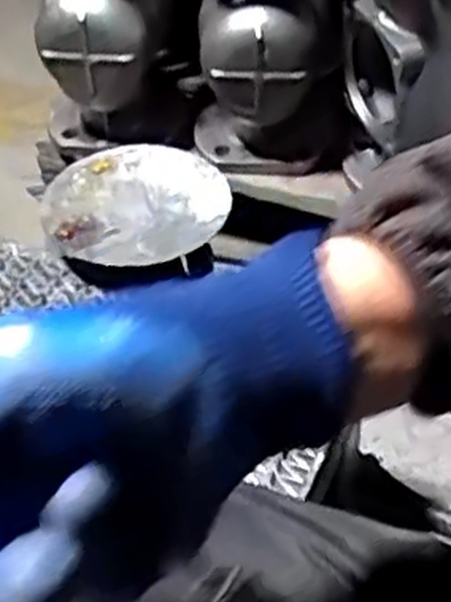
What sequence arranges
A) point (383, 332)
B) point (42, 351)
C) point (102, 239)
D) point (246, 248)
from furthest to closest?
point (246, 248)
point (102, 239)
point (383, 332)
point (42, 351)

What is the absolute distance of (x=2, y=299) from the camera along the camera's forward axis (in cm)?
80.8

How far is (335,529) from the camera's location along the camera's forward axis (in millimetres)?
387

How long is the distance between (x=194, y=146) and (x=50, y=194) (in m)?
0.28

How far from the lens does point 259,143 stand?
101.7 centimetres

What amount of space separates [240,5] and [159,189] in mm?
207

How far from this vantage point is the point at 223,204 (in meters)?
0.80

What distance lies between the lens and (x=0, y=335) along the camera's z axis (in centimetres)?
25.1

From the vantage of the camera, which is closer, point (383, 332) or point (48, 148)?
point (383, 332)

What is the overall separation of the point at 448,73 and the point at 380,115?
13.53 inches

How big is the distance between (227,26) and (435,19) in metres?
0.21

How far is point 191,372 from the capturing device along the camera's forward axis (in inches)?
9.90

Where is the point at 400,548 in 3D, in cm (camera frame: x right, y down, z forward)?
(7.6, 10.7, 38.0)

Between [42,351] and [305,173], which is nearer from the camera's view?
[42,351]

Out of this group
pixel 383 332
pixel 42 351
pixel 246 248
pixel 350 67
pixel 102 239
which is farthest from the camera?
pixel 246 248

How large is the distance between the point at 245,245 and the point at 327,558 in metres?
0.66

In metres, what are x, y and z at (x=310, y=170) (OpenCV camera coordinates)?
(0.094, -0.144, 0.985)

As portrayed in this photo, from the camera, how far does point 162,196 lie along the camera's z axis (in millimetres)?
816

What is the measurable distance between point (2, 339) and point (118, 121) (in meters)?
0.81

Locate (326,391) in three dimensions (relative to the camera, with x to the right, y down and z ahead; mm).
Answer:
(32, 28, 278)

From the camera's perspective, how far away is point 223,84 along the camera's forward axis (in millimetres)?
885

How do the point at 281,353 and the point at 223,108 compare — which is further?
the point at 223,108

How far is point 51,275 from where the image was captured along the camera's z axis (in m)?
0.82
